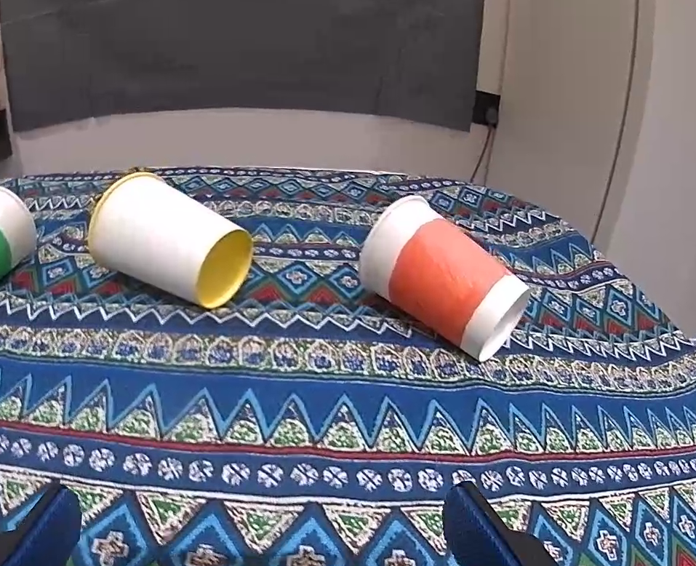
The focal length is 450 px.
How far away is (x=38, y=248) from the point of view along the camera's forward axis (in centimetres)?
31.1

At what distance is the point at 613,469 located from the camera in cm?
20.2

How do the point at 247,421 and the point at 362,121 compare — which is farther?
the point at 362,121

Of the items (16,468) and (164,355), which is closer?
(16,468)

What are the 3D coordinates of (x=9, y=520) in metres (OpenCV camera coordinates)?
(-0.133, 0.092, 0.121)

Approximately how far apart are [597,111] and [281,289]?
2.394ft

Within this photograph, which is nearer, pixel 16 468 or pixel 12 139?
pixel 16 468

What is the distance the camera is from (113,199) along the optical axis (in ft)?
0.834

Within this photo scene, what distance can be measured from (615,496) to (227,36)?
3.400ft

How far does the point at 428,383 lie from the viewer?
0.240 m

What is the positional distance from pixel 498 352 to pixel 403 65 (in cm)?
89.9

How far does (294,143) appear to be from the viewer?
1038 mm

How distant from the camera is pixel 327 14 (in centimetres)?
89.2

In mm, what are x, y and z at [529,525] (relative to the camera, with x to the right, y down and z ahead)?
(85, 99, 164)

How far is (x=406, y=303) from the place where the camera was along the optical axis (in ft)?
0.884

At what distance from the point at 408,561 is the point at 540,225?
40.4 centimetres

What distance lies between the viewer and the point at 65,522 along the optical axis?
80 millimetres
